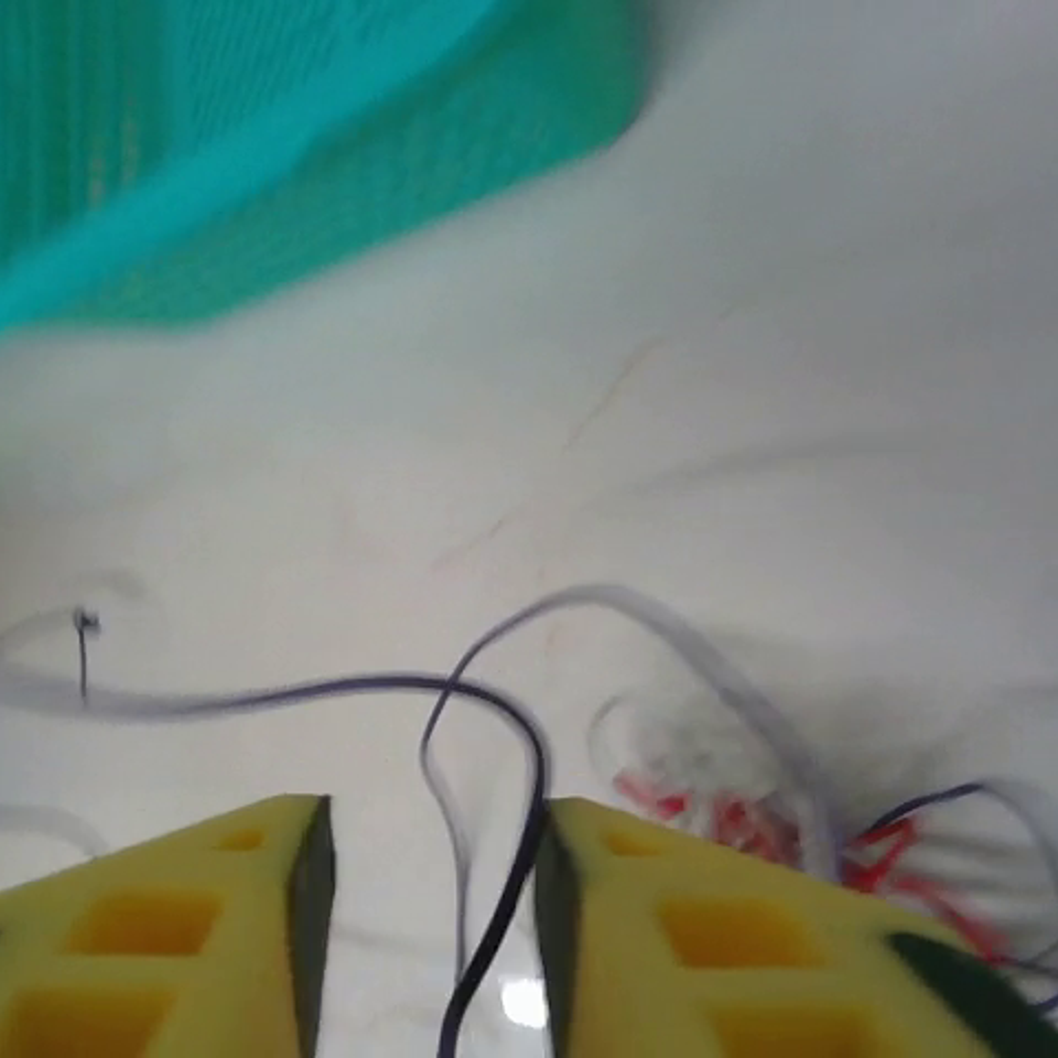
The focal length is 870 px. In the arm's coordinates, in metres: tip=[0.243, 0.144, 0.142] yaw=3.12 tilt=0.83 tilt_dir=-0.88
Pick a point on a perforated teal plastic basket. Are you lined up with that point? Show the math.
Perforated teal plastic basket: pixel (82, 159)
Going straight down, the gripper lands at: (763, 732)
Gap right in the image ≈ -0.230 m
Gap up in the image ≈ 0.201 m
Image right, in the arm's axes = (cos(yaw), sin(yaw)) = (cos(3.12), sin(3.12)) = (-1.000, 0.022)
Image up, in the arm's axes = (-sin(yaw), cos(yaw)) = (-0.022, -1.000)
Move = gap right · image right + gap up · image up = -0.230 · (-1.000, 0.022) + 0.201 · (-0.022, -1.000) = (0.226, -0.206) m
Target = tip + move = (0.243, 0.144) + (0.226, -0.206) = (0.469, -0.062) m
Length of the move = √(0.226² + (-0.206)²) = 0.306 m
Lined up (within 0.02 m)? 0.306 ≥ 0.02, so no
